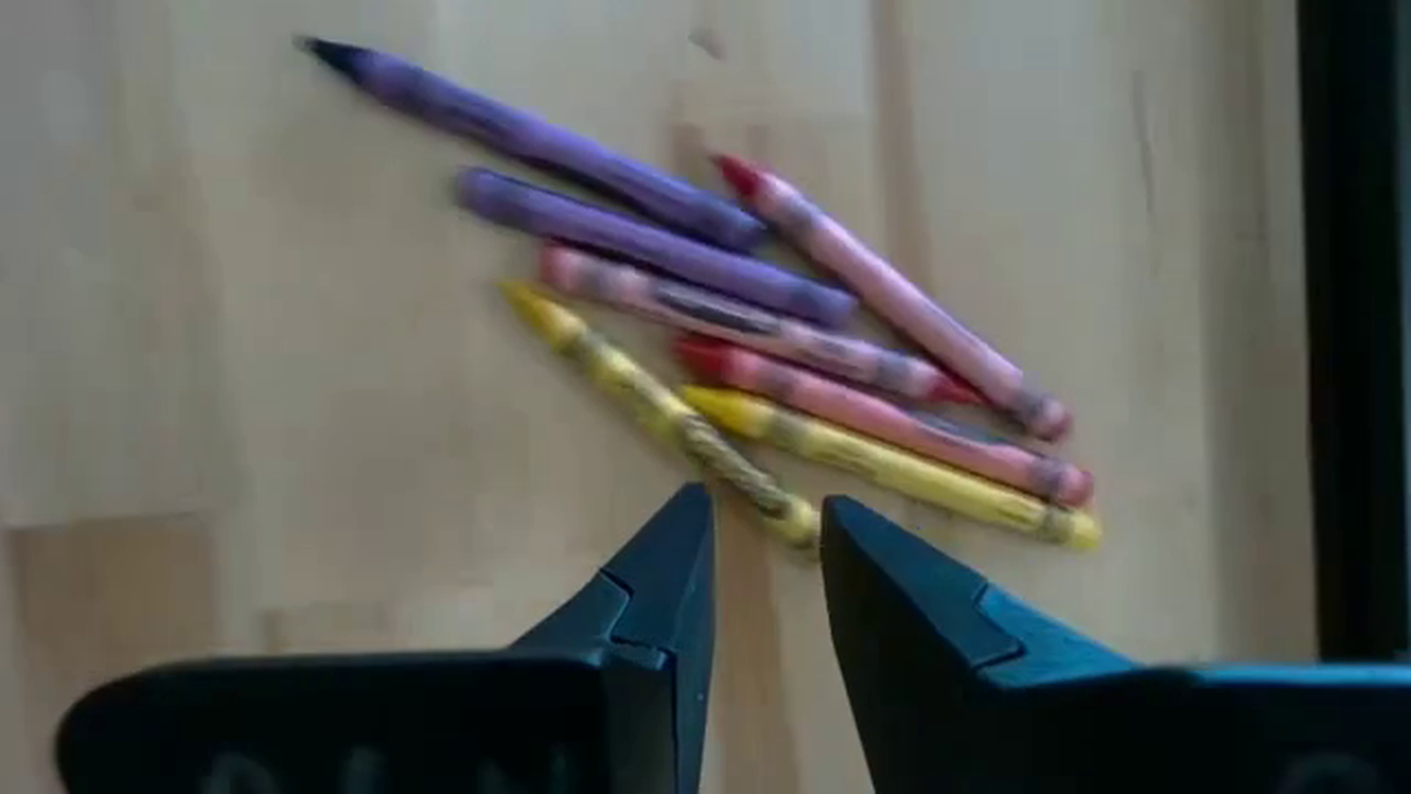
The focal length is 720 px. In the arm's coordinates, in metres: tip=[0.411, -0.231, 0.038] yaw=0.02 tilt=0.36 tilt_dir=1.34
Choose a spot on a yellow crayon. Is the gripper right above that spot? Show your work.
Yellow crayon: pixel (752, 417)
Where the gripper would land: (750, 484)
Error right in the picture ≈ -0.001 m
Error up in the picture ≈ 0.014 m
Picture right, in the arm's axes = (cos(yaw), sin(yaw)) = (cos(0.02), sin(0.02)) = (1.000, 0.020)
Picture up, in the arm's axes = (-sin(yaw), cos(yaw)) = (-0.020, 1.000)
Move = error right * picture right + error up * picture up = -0.001 * (1.000, 0.020) + 0.014 * (-0.020, 1.000) = (-0.001, 0.014) m
Goal = tip + move = (0.411, -0.231) + (-0.001, 0.014) = (0.410, -0.217) m
Length of the move = sqrt((-0.001)^2 + 0.014^2) = 0.014 m
Lined up (within 0.02 m)? 0.014 < 0.02, so yes
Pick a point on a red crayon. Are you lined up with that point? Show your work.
Red crayon: pixel (957, 444)
Where the gripper would land: (750, 484)
Error right in the picture ≈ 0.042 m
Error up in the picture ≈ 0.008 m
Picture right, in the arm's axes = (cos(yaw), sin(yaw)) = (cos(0.02), sin(0.02)) = (1.000, 0.020)
Picture up, in the arm's axes = (-sin(yaw), cos(yaw)) = (-0.020, 1.000)
Move = error right * picture right + error up * picture up = 0.042 * (1.000, 0.020) + 0.008 * (-0.020, 1.000) = (0.042, 0.009) m
Goal = tip + move = (0.411, -0.231) + (0.042, 0.009) = (0.453, -0.222) m
Length of the move = sqrt(0.042^2 + 0.009^2) = 0.043 m
Lined up (within 0.02 m)? 0.043 >= 0.02, so no
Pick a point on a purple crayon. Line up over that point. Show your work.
Purple crayon: pixel (408, 89)
Where the gripper would land: (750, 484)
Error right in the picture ≈ -0.067 m
Error up in the picture ≈ 0.077 m
Picture right, in the arm's axes = (cos(yaw), sin(yaw)) = (cos(0.02), sin(0.02)) = (1.000, 0.020)
Picture up, in the arm's axes = (-sin(yaw), cos(yaw)) = (-0.020, 1.000)
Move = error right * picture right + error up * picture up = -0.067 * (1.000, 0.020) + 0.077 * (-0.020, 1.000) = (-0.069, 0.076) m
Goal = tip + move = (0.411, -0.231) + (-0.069, 0.076) = (0.342, -0.155) m
Length of the move = sqrt((-0.069)^2 + 0.076^2) = 0.103 m
Lined up to begin with (within 0.02 m)? 0.103 >= 0.02, so no
